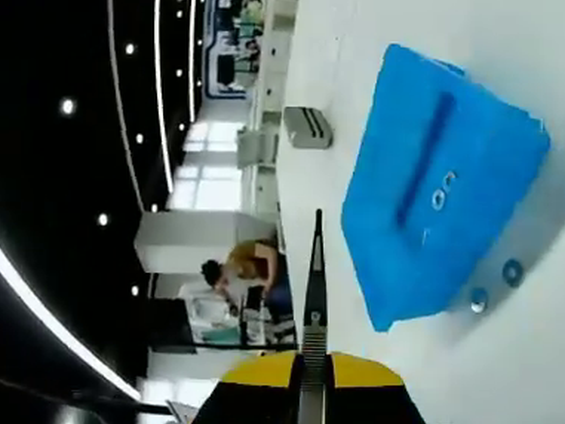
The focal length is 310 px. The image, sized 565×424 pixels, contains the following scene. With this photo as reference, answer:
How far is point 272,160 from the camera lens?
3.049 meters

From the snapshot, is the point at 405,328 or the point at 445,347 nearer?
the point at 445,347

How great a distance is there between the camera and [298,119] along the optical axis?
51.6 cm

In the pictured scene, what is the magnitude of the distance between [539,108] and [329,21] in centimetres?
49.2

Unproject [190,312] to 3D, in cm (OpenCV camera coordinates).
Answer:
(-72.4, 77.9, 229.1)

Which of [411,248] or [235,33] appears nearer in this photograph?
[411,248]

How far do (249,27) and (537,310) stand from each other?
525.6cm

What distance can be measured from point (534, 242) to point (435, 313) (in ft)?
0.326

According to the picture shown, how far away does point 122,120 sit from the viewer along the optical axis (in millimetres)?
3419

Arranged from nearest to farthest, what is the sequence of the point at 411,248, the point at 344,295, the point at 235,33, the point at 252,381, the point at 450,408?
the point at 252,381
the point at 450,408
the point at 411,248
the point at 344,295
the point at 235,33

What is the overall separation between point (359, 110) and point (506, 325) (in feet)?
1.010

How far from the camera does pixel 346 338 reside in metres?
0.415

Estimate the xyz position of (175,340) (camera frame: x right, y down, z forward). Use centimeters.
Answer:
(-67.0, 79.1, 175.1)

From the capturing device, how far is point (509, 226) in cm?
14.2

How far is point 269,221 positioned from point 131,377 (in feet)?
9.696

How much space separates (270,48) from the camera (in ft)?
7.775

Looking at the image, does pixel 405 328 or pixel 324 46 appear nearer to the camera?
pixel 405 328

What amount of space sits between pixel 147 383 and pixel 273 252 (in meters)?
2.867

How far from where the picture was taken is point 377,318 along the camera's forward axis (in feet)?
0.662

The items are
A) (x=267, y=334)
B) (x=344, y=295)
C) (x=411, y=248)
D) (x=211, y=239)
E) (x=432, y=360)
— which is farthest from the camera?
(x=211, y=239)

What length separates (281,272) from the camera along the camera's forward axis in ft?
6.844

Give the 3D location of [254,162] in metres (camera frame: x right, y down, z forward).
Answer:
(-0.279, -0.484, 3.044)

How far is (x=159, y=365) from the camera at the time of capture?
3.547 m
